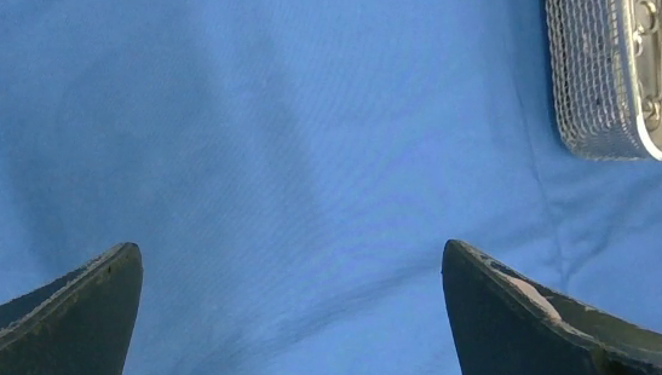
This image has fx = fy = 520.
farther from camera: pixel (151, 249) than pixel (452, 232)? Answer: No.
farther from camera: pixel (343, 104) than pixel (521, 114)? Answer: No.
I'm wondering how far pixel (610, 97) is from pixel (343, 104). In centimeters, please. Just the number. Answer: 18.2
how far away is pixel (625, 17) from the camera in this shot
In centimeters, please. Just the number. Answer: 33.8
